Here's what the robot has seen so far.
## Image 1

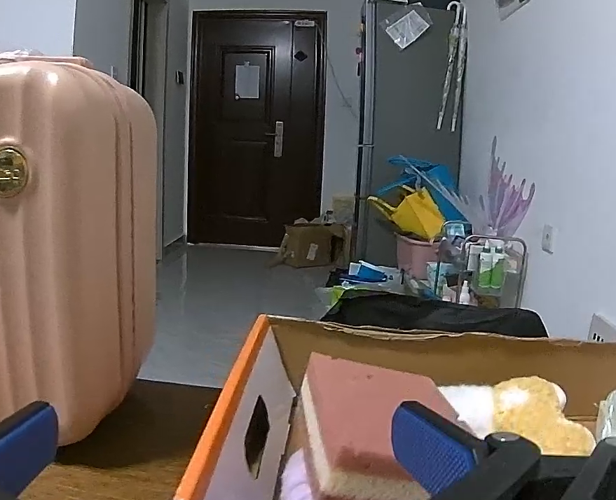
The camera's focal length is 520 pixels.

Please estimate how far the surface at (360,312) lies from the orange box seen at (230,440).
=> approx. 86.8 centimetres
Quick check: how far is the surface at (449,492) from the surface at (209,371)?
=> approx. 214.5 centimetres
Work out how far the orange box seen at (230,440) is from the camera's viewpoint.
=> approx. 22.5 centimetres
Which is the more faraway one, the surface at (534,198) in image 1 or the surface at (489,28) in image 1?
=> the surface at (489,28) in image 1
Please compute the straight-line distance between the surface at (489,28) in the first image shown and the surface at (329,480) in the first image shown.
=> approx. 252.5 centimetres
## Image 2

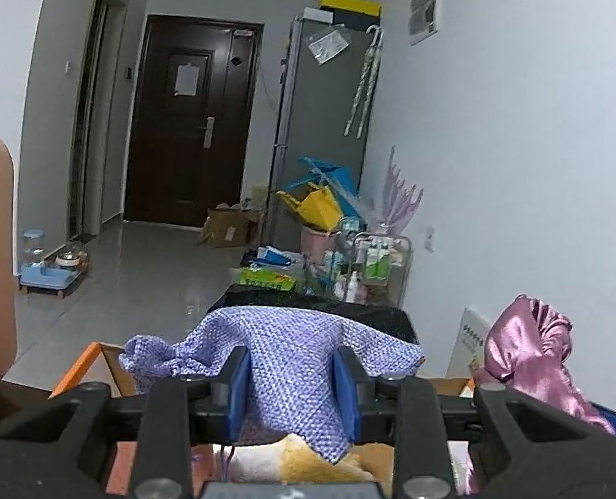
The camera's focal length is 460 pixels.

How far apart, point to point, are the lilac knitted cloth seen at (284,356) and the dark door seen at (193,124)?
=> approx. 454.2 centimetres
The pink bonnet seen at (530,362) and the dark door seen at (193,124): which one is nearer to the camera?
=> the pink bonnet
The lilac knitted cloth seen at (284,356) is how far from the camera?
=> approx. 14.2 centimetres
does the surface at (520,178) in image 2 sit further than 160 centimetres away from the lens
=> no
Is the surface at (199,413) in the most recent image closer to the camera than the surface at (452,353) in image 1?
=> yes
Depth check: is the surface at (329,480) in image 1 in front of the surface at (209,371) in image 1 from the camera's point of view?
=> yes
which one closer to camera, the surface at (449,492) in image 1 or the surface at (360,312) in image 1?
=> the surface at (449,492) in image 1
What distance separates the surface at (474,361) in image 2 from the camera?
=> approx. 123.6 centimetres
